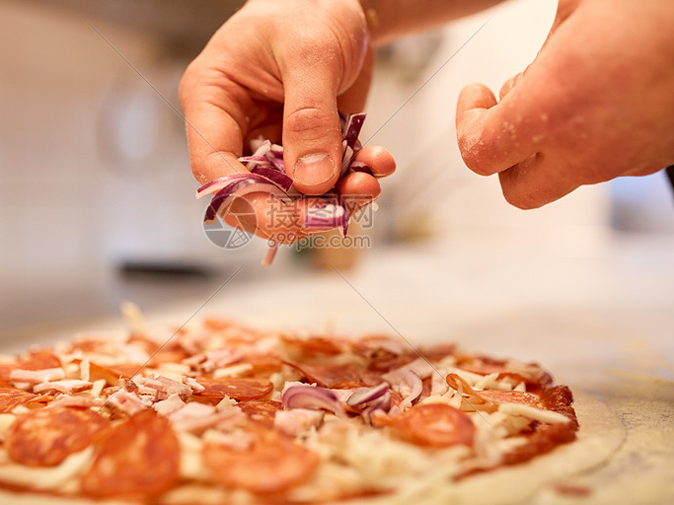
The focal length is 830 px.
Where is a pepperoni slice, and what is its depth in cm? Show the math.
Position in the image: (262, 464)
Edge pixels: (204, 462), (318, 464)
Size in pixels = √((318 − 204)² + (464 − 462)²) = 114 px
True size ≈ 4.6 cm
Distance = focal length × true size ÷ size in pixels = 830 × 4.6 ÷ 114 = 33.5 cm
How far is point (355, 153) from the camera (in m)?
0.476
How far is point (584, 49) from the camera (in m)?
0.377
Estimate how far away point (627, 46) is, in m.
0.367
